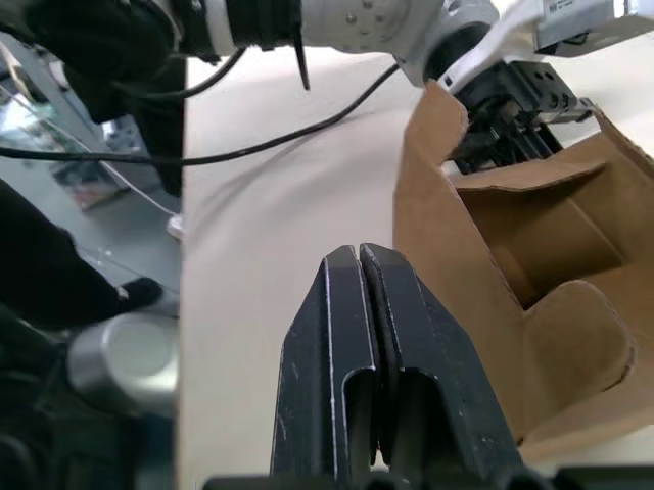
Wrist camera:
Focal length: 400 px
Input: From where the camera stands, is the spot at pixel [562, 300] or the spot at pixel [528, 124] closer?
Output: the spot at pixel [562, 300]
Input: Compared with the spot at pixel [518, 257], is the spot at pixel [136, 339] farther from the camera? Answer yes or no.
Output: yes
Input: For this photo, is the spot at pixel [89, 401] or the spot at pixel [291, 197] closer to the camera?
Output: the spot at pixel [291, 197]
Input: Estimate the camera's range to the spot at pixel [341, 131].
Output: 11.6 in
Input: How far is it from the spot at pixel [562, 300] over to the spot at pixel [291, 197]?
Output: 7.9 in
